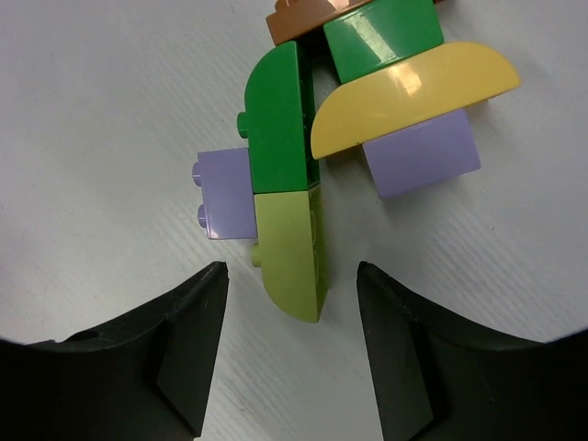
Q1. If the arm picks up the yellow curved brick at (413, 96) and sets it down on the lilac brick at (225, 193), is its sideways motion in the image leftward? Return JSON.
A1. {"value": "yes"}

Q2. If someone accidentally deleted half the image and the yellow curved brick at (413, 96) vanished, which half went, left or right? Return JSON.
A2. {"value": "right"}

